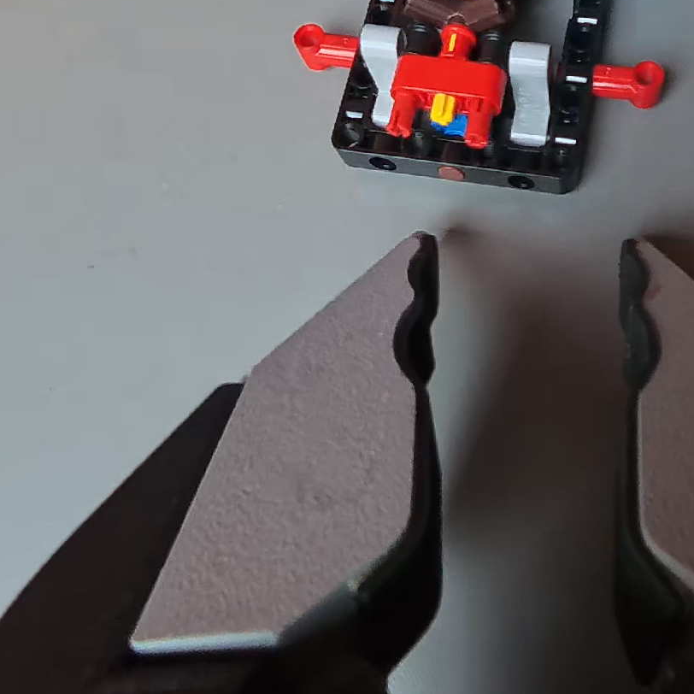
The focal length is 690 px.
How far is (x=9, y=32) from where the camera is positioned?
20.8 cm

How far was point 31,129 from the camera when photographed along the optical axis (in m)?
0.199

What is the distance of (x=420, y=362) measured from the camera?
11.2 centimetres

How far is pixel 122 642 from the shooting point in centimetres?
7.3

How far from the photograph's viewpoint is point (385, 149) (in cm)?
15.6
